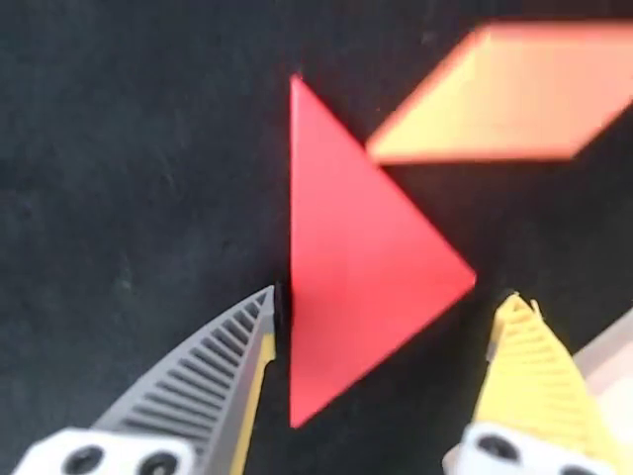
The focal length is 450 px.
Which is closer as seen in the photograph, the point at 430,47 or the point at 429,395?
the point at 430,47

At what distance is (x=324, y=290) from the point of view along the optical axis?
0.421 ft

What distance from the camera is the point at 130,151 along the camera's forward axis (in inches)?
4.58

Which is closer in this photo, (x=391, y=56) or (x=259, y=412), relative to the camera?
(x=391, y=56)

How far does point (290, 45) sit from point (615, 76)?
79 millimetres

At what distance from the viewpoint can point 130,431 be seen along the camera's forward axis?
0.258 ft

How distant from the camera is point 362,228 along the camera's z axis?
0.12m

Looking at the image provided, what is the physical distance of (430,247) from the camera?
0.12 meters

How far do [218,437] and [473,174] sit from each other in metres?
0.09

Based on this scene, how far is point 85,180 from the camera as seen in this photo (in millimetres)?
118

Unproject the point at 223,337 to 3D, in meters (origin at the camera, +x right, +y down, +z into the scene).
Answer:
(-0.019, 0.025, 0.105)

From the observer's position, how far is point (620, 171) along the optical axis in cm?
12.2

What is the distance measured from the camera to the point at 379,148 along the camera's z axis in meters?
0.12

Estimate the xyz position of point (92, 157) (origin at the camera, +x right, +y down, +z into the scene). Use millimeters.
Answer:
(-55, -19, 116)

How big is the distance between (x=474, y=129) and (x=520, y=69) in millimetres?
17

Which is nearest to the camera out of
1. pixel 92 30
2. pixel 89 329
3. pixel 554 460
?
pixel 554 460

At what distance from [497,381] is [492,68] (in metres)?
0.07

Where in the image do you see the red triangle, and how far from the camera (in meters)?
(352,267), 0.126 meters
